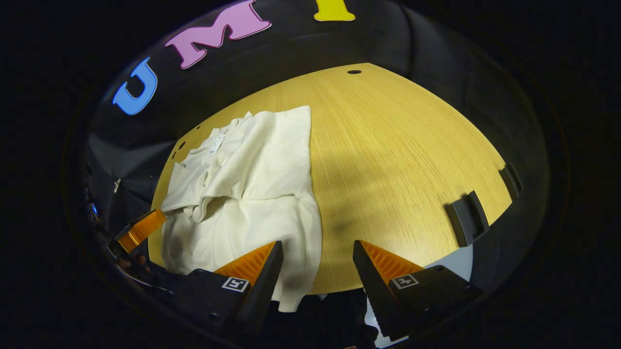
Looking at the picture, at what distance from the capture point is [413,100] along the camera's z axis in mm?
283

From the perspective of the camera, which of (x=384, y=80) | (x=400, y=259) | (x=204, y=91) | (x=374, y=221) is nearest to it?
(x=400, y=259)

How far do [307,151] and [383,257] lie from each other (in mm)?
216

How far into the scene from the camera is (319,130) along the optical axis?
1.010 feet

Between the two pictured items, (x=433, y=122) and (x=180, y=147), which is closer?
(x=433, y=122)

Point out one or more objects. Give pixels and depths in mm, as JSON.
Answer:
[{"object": "pale wooden tabletop", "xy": [398, 160], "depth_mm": 221}]

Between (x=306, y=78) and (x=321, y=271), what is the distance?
0.700 meters

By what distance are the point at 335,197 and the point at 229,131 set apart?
405 millimetres

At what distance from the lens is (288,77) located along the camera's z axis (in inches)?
21.94

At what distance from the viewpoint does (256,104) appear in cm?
49.6

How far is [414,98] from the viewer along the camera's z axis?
11.24 inches

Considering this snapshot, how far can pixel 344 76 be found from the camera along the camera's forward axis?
0.445m

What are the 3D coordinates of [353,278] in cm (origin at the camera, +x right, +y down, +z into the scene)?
(5.4, 14.4, 15.2)

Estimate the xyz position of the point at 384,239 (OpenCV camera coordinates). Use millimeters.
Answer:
(93, 89, 169)

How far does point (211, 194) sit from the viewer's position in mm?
194

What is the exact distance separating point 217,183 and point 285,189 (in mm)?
108

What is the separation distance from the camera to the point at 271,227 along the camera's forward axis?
0.210m

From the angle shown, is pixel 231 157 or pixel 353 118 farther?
pixel 353 118
